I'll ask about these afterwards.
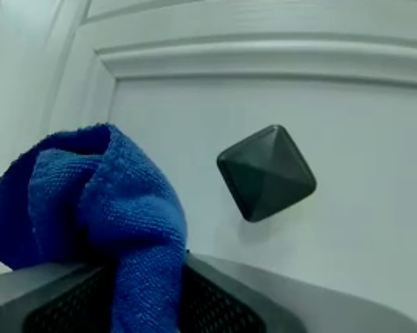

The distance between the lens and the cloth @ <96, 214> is 8 cm.
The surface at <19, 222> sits 9 cm from the camera.
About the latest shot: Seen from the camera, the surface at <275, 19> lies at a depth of 11 cm.
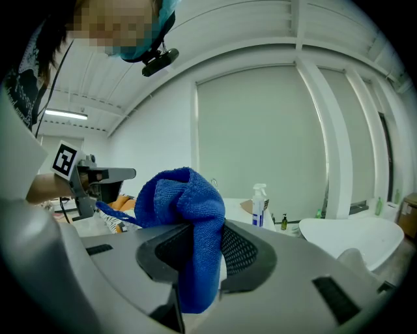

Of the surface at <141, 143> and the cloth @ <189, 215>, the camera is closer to the cloth @ <189, 215>.
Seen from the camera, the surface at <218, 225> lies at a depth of 9 cm.
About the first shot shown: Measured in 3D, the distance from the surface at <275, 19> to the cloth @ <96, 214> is 13 cm.
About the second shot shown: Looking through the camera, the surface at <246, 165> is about 107 cm away.
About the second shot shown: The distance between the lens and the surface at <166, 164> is 134 cm.
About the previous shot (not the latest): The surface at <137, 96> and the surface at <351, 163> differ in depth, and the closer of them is the surface at <351, 163>.
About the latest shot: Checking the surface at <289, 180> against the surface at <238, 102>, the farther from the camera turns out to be the surface at <238, 102>.
